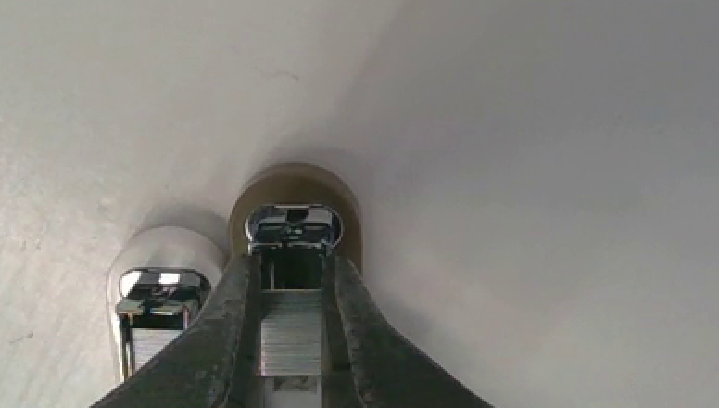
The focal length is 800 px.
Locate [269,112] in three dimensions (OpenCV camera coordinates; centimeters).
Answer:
(-1.9, -1.9, 16.1)

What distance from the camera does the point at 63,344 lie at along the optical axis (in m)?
0.182

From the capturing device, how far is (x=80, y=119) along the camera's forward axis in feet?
0.536

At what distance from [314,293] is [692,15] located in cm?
8.8

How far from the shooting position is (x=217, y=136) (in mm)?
164

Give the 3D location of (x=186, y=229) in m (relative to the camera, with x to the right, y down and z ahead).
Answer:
(-0.038, 0.005, 0.171)

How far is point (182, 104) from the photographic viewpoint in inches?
6.36

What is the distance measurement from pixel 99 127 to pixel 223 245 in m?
0.036

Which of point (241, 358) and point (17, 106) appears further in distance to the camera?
point (17, 106)

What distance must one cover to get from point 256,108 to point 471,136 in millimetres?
44

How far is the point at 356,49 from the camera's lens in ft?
0.513

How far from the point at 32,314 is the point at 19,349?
0.011 m

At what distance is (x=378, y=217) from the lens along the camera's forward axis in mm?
168

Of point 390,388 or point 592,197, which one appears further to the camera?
point 592,197

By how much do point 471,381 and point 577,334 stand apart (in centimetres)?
2.5

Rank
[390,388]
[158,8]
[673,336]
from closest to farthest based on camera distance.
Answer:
[390,388], [158,8], [673,336]

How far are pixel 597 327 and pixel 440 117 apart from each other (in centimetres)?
5.8

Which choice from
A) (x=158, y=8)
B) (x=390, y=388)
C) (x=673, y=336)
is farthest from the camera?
(x=673, y=336)

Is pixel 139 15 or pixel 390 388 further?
pixel 139 15

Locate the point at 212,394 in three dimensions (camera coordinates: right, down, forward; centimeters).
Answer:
(-1.6, 2.0, 8.4)

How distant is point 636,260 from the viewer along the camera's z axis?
0.558ft

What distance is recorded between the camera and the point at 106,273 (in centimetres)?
17.6

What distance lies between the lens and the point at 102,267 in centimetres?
17.5
